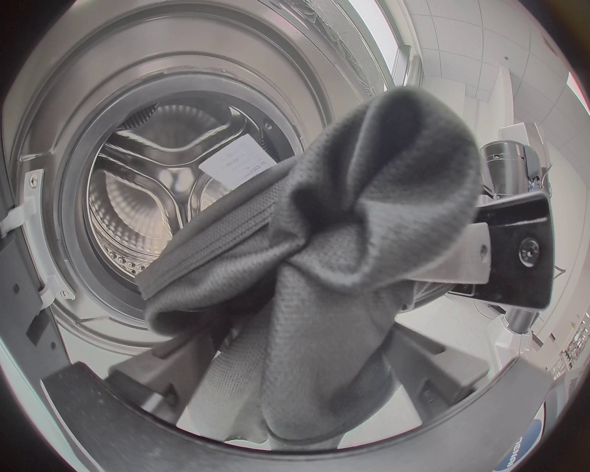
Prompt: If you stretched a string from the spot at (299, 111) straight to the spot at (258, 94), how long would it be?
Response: roughly 6.3 centimeters

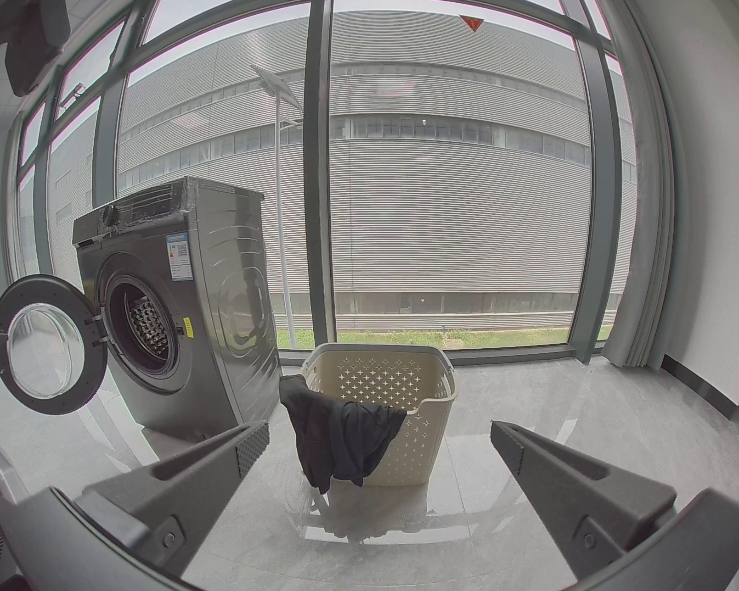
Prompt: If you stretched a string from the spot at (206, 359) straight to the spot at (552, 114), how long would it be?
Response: roughly 180.1 centimeters

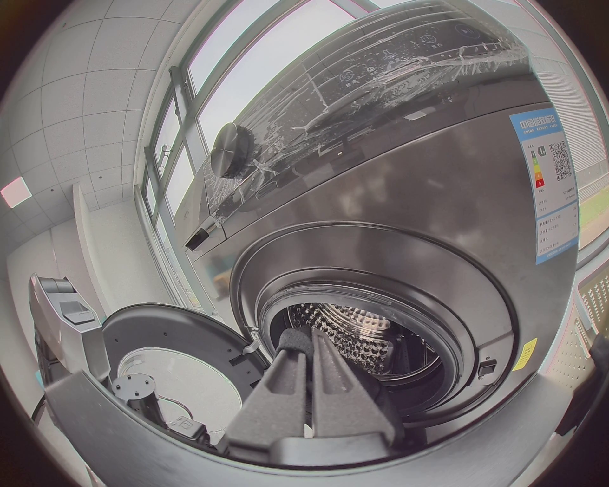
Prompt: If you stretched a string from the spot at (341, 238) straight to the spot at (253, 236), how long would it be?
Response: roughly 10.2 centimeters

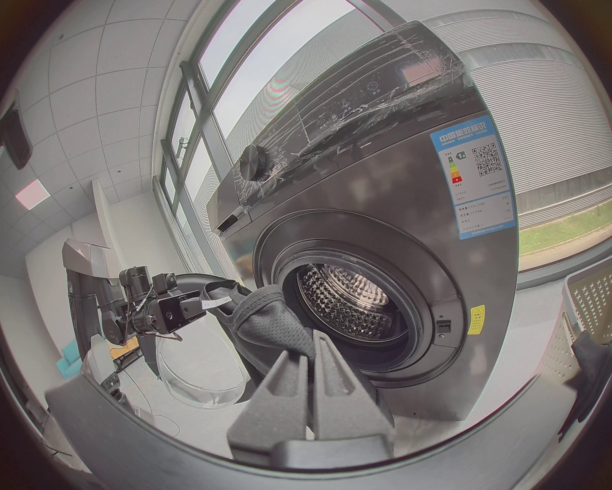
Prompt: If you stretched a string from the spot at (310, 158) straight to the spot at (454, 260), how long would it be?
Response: roughly 20.4 centimeters

